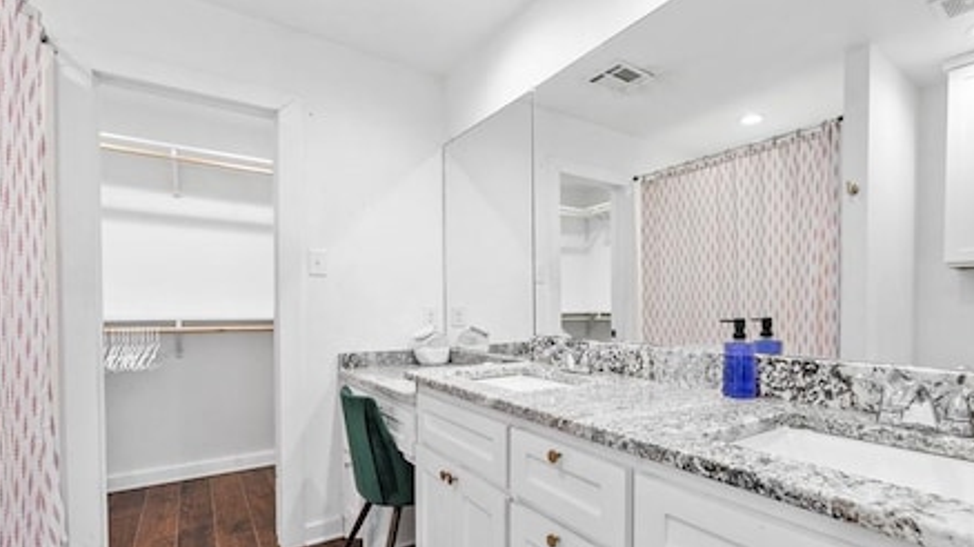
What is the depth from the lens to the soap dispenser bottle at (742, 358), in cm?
131.0
